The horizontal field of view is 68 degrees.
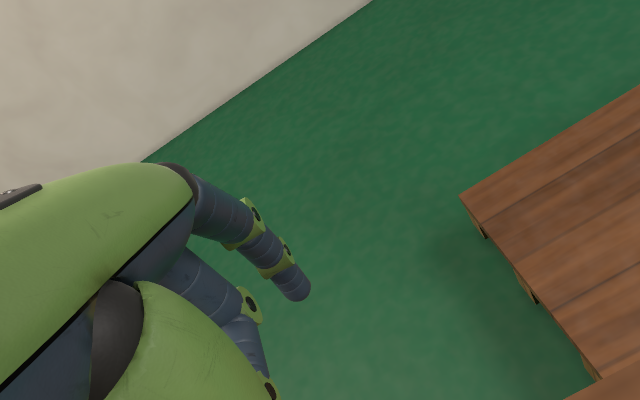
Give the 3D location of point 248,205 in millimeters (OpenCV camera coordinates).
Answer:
(-27, 2, 183)

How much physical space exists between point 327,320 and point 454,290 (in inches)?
15.55

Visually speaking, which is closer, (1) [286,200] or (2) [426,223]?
(2) [426,223]

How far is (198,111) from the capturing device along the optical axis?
264.8cm

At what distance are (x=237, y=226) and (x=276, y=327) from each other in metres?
1.43

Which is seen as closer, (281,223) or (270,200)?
(281,223)

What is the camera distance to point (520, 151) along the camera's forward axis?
1.48 meters

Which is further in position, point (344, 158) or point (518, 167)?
point (344, 158)

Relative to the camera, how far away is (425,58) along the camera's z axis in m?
2.00

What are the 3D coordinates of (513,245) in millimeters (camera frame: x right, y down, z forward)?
(457, 108, 1125)

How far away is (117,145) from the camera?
2.64 m

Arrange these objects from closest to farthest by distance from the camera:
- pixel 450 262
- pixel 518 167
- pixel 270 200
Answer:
pixel 518 167, pixel 450 262, pixel 270 200

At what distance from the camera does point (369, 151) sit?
5.974 ft

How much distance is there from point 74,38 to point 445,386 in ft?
7.18

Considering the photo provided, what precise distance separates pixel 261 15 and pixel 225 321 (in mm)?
2467

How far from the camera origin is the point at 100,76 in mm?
2387

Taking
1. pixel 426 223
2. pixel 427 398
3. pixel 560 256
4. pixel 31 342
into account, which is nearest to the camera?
pixel 31 342

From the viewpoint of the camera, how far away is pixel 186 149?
2556mm

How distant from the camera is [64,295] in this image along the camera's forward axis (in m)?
0.07

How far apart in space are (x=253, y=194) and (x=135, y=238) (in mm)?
1950

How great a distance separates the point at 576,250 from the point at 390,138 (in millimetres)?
886

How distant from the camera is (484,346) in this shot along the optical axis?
46.46 inches

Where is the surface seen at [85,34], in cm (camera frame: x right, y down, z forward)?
(-110.7, -78.1, 224.9)
